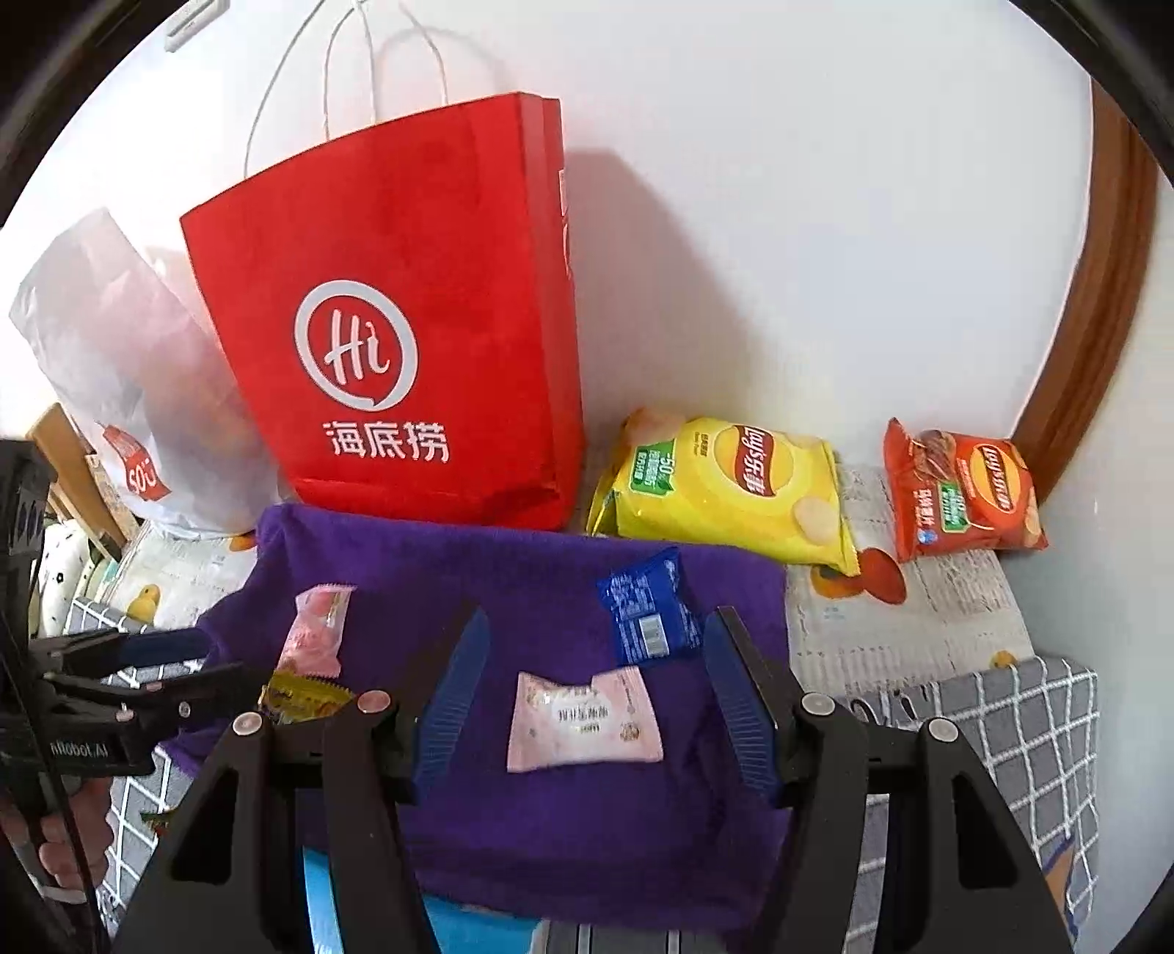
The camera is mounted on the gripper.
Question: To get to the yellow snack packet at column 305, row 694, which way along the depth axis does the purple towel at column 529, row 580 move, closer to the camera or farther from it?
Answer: Closer.

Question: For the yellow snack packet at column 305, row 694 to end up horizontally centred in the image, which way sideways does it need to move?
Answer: Right.

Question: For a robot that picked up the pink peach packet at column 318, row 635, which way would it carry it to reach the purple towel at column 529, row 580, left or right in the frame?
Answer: Right.

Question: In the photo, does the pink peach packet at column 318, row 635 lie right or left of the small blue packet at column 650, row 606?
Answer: Left.

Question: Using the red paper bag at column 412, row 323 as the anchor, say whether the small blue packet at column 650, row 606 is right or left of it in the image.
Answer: Right.

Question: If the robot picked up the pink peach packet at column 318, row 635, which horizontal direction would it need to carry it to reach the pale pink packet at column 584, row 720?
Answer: Right.

